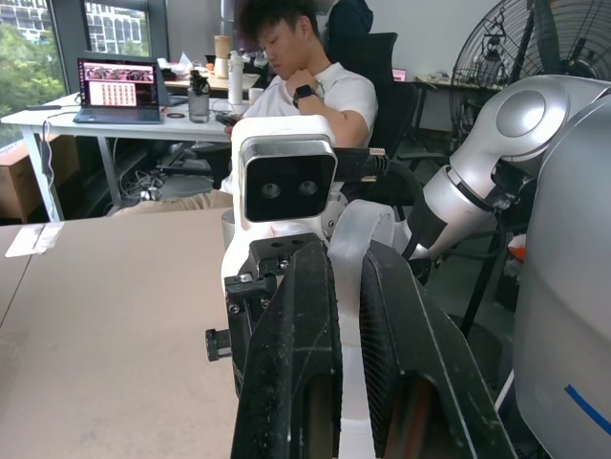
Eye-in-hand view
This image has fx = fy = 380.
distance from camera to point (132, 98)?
1348 mm
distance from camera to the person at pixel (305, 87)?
935 mm
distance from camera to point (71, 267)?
472 mm
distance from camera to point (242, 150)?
158 mm
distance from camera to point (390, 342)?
62 mm
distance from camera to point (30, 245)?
501 mm
